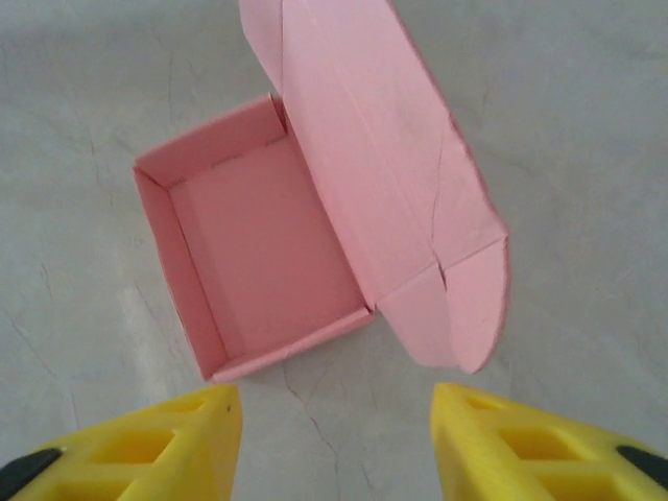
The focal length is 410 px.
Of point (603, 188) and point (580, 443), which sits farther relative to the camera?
point (603, 188)

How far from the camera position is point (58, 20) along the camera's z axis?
1.196 feet

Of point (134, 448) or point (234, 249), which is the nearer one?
point (134, 448)

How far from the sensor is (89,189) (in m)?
0.316

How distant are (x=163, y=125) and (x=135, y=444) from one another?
1.001ft

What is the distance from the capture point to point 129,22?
35.8cm

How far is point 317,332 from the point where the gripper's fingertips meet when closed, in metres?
0.164

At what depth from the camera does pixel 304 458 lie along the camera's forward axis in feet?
0.834

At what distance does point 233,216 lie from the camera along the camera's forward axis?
0.297 meters

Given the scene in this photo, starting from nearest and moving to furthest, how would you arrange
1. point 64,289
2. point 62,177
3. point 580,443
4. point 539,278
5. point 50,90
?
point 580,443 < point 539,278 < point 64,289 < point 62,177 < point 50,90

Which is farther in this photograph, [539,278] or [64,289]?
[64,289]

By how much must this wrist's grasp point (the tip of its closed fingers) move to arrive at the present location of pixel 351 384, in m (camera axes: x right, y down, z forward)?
(0.013, 0.051, 0.171)

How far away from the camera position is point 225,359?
10.58 inches

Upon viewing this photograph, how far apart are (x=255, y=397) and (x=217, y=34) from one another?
11.64 inches

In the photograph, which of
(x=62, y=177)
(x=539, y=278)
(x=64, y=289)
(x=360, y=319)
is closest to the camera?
(x=360, y=319)

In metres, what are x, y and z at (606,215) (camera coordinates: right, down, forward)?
(0.193, -0.025, 0.282)

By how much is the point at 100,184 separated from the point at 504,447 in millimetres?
336

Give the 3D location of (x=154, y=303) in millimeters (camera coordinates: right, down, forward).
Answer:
(-123, 36, 288)

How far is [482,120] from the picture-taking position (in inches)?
12.14

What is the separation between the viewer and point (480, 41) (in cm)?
32.7

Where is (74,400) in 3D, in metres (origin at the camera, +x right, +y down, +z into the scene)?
(-0.172, 0.100, 0.274)

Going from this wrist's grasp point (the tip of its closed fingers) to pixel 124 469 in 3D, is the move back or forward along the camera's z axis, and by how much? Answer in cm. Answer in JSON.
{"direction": "back", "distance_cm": 3.3}

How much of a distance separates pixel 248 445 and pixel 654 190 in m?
0.325

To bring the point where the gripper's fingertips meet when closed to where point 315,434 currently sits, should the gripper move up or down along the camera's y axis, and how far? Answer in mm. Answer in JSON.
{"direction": "down", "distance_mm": 80}

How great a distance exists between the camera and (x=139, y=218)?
12.07 inches

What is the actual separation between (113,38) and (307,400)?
1.130 ft

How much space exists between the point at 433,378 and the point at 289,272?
4.63 inches
